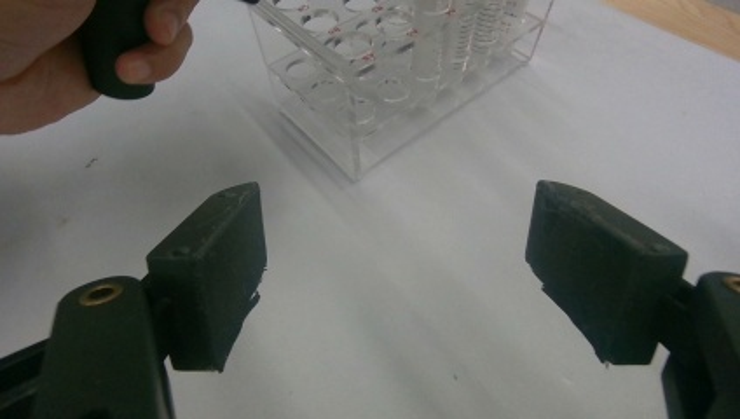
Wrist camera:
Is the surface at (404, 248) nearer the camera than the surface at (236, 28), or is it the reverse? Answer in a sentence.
Of the surface at (404, 248) and the surface at (236, 28), the one in front from the camera's view is the surface at (404, 248).
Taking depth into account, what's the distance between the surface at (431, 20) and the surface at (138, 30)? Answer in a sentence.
distance from the surface at (431, 20) to the surface at (138, 30) is roughly 0.123 m
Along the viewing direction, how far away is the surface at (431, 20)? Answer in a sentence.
Measured from the camera, the surface at (431, 20) is 0.170 m away.
